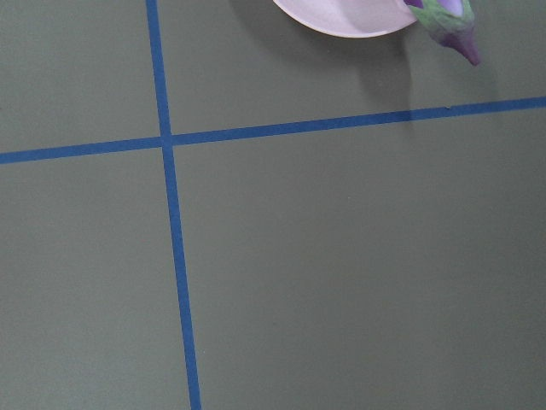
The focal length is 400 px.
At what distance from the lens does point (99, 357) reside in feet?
1.253

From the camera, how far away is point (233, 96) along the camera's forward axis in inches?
14.76

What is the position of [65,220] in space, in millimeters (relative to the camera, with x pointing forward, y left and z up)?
(377, 198, -13)

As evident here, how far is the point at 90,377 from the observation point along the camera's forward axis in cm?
38.3

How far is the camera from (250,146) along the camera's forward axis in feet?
1.236

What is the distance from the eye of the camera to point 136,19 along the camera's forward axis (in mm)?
371

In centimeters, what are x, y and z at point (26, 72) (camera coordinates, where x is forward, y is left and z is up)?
(37.1, 23.3, 12.7)

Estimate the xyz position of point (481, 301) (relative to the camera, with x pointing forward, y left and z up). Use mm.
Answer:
(384, -203, -92)

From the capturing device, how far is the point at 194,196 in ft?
1.240

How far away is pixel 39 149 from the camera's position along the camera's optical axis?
374 millimetres

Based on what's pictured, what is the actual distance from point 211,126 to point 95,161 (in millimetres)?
114

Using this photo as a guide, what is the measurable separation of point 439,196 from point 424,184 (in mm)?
19

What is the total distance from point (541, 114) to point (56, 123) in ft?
1.516

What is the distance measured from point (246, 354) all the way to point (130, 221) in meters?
0.170

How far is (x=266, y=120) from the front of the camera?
0.376m

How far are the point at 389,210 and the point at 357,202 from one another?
0.031 m

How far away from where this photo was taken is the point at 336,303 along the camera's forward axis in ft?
1.256

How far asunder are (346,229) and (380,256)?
0.139ft
